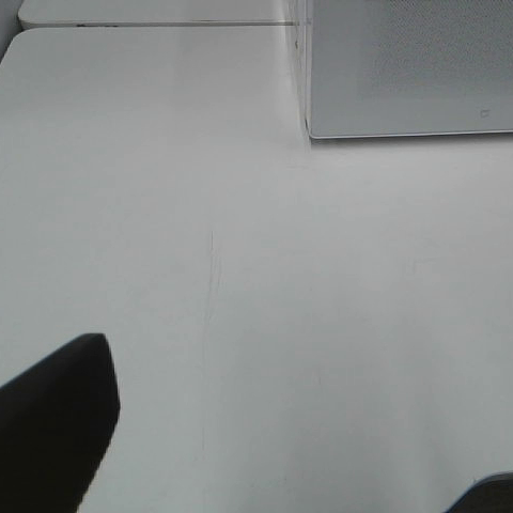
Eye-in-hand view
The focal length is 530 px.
> How far does the hand have to reach forward to get level with the microwave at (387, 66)?
390 mm forward.
> what correction lines the end effector up with the microwave? horizontal and vertical
Move 59 mm to the right and 44 mm up.
